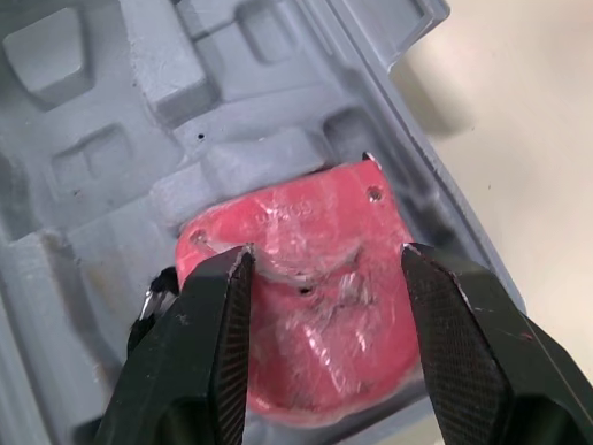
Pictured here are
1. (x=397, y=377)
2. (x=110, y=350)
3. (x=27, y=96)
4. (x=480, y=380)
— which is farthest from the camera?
(x=27, y=96)

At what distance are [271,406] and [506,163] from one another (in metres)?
0.089

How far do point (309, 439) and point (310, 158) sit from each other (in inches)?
2.65

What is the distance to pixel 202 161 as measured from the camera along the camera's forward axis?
12.0 cm

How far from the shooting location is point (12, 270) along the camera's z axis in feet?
0.386

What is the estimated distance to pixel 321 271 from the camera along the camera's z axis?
100 mm

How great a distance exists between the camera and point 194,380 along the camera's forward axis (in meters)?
0.061

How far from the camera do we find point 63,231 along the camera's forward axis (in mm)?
123

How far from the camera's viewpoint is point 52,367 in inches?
4.29

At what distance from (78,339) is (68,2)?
108 millimetres

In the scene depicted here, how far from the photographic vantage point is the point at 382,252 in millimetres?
102

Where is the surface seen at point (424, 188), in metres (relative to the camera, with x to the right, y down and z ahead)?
(0.032, -0.009, 0.112)

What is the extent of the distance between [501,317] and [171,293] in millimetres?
79

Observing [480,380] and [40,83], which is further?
[40,83]

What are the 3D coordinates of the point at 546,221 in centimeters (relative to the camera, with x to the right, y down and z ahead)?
(6.7, 0.0, 12.0)

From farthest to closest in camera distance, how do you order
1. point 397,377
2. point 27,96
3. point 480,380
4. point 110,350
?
point 27,96, point 110,350, point 397,377, point 480,380

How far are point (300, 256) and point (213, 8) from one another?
86 mm

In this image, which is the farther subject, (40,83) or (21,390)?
(40,83)

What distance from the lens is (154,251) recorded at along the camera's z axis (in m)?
0.120

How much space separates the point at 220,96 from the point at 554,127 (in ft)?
0.313

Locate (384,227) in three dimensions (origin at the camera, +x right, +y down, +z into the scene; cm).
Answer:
(2.1, 0.1, 10.5)

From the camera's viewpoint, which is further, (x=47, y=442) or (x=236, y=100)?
(x=236, y=100)

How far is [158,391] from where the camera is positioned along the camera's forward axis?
0.198 feet
